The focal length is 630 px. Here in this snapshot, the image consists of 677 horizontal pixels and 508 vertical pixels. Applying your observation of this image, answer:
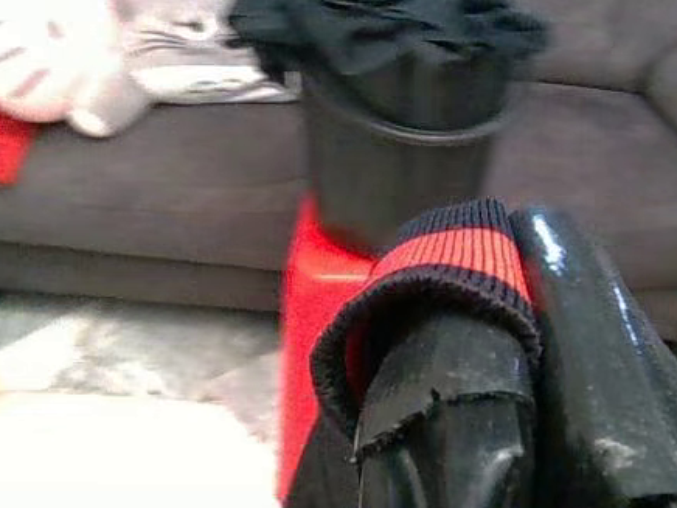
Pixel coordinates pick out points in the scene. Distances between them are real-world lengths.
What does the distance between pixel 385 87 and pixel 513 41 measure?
0.481ft

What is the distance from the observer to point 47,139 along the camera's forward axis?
3.621 feet

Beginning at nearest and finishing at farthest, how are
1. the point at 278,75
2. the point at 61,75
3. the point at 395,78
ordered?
the point at 395,78 < the point at 278,75 < the point at 61,75

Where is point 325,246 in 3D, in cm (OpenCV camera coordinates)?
(-1.6, -0.9, 83.8)

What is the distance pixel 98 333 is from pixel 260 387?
37.9 centimetres

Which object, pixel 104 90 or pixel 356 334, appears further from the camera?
pixel 104 90

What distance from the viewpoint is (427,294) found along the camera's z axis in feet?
0.211

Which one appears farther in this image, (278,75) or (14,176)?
(14,176)

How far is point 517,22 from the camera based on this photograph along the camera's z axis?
2.191ft

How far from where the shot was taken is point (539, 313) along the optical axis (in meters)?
0.066

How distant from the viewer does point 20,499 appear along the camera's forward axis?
1.011 metres

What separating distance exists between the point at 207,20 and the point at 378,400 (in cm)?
113.8

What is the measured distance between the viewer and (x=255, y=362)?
124.4cm

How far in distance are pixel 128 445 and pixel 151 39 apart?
26.93 inches

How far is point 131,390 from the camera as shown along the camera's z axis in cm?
119.1

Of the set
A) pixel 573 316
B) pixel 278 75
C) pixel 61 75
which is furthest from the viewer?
pixel 61 75

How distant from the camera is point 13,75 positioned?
3.354ft

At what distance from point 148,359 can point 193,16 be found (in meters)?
0.641

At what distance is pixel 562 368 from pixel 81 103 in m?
1.130

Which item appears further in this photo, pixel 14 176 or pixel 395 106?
pixel 14 176

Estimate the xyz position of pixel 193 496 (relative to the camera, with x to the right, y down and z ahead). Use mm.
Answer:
(-225, 379, 1002)

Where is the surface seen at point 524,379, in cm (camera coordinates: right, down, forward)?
(1.7, 1.2, 5.7)

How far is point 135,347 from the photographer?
1.290 metres
